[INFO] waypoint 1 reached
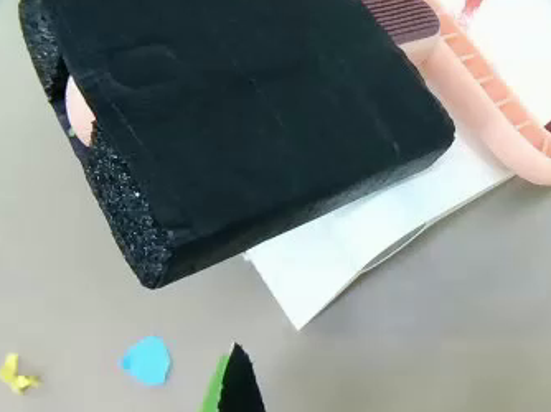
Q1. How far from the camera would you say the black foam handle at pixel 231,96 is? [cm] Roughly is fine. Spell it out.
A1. Twelve centimetres

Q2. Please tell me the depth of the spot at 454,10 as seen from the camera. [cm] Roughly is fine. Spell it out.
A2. Eighteen centimetres

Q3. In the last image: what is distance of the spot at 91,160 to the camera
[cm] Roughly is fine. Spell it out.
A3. Twelve centimetres

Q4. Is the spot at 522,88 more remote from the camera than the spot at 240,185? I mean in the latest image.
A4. Yep

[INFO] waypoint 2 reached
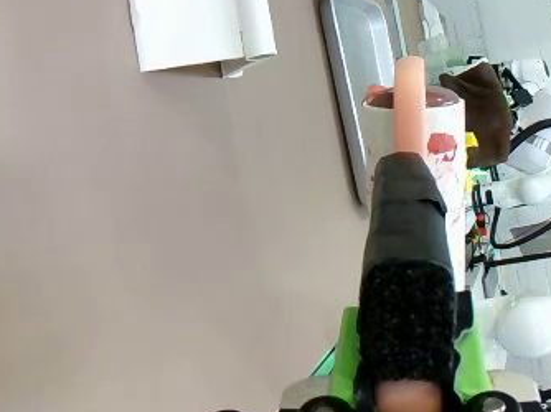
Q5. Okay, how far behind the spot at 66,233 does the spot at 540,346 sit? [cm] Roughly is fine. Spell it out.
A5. Sixty-one centimetres

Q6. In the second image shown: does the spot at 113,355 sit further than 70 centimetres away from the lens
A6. Nope

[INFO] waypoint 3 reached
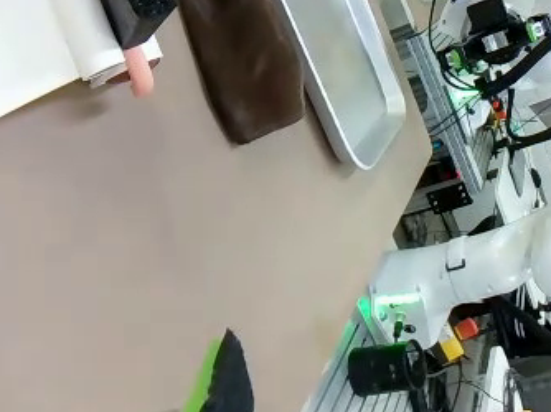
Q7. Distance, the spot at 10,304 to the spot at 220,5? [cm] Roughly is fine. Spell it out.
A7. Thirty-five centimetres

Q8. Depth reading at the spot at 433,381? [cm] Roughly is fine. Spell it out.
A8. One hundred eleven centimetres

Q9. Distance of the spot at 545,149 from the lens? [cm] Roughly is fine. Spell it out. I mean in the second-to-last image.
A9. One hundred twelve centimetres

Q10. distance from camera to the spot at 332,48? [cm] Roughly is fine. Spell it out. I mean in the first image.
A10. Fourteen centimetres

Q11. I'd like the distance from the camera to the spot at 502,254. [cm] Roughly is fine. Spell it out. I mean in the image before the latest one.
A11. Two hundred sixty-five centimetres

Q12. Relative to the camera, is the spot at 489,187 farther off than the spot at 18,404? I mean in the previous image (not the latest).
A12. Yep

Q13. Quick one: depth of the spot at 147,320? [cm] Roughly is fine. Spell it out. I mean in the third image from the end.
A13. Twenty-seven centimetres

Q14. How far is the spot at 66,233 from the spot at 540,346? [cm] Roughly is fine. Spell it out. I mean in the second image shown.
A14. Eighty-nine centimetres

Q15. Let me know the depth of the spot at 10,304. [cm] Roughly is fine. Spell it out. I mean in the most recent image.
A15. Thirty-two centimetres

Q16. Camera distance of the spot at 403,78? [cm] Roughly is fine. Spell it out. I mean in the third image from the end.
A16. Fifteen centimetres

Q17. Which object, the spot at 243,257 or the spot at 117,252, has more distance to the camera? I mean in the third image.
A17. The spot at 243,257

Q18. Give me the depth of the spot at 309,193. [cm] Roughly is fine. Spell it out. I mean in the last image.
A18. Sixty-four centimetres

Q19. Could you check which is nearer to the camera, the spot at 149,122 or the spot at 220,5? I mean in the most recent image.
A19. The spot at 149,122

